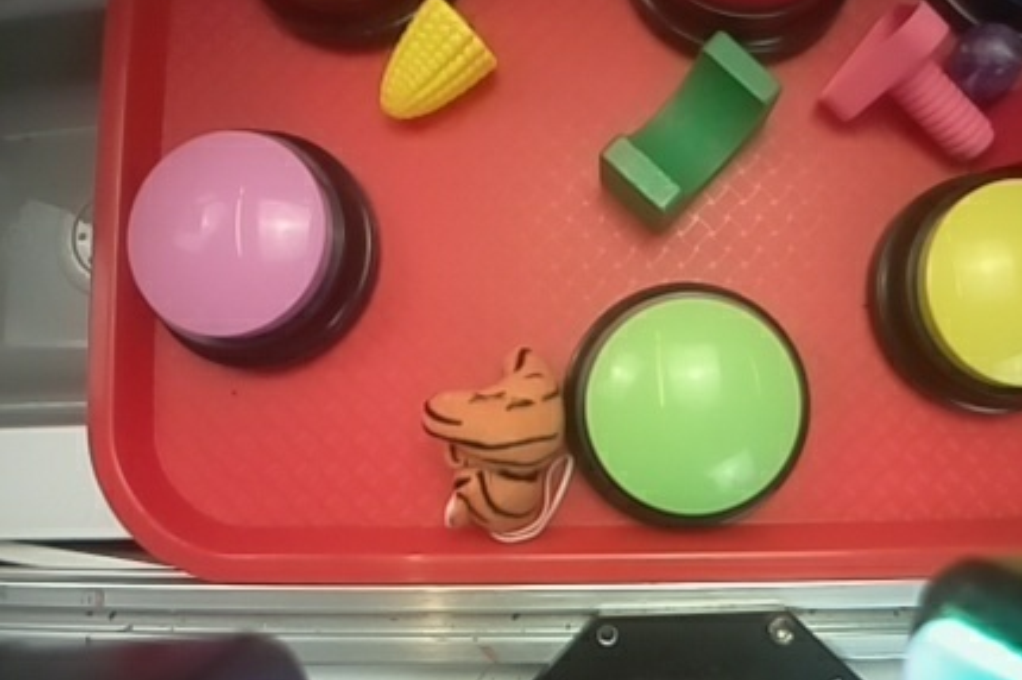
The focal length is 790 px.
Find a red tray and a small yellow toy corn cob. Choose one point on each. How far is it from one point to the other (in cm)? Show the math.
Red tray: pixel (333, 500), depth ≈ 27.8 cm
Small yellow toy corn cob: pixel (436, 60), depth ≈ 26.3 cm
Offset in the image plane ≈ 15.6 cm
Depth offset = 27.8 - 26.3 = 1.5 cm
Total distance = √(offset in the image plane² + depth offset²) = √(15.6² + 1.5²) = 15.7 cm
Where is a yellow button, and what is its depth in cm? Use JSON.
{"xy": [1016, 284], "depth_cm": 25.6}
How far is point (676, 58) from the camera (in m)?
0.29
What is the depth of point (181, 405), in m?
0.28
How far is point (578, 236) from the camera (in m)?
0.28
